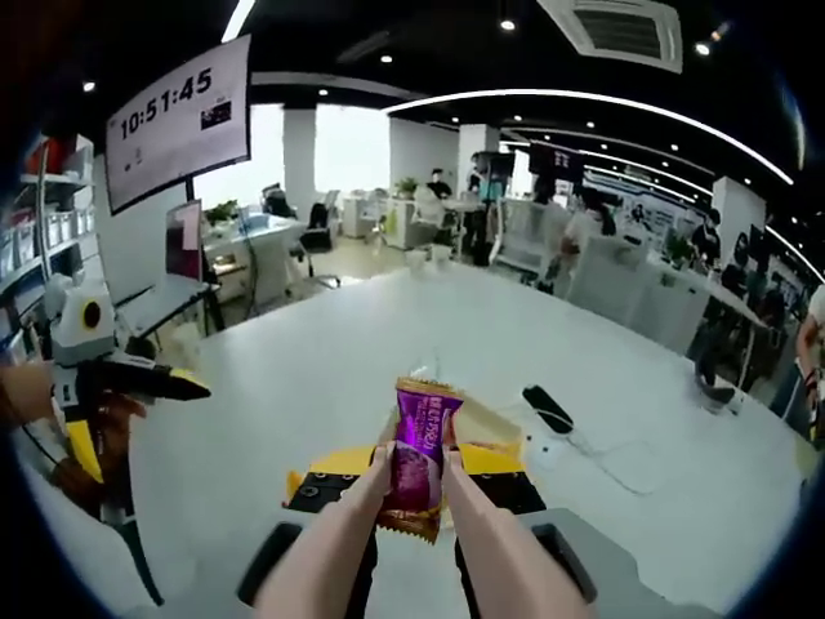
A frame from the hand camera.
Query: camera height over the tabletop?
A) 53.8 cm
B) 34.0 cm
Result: B) 34.0 cm
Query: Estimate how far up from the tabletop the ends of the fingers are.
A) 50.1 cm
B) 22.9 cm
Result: B) 22.9 cm
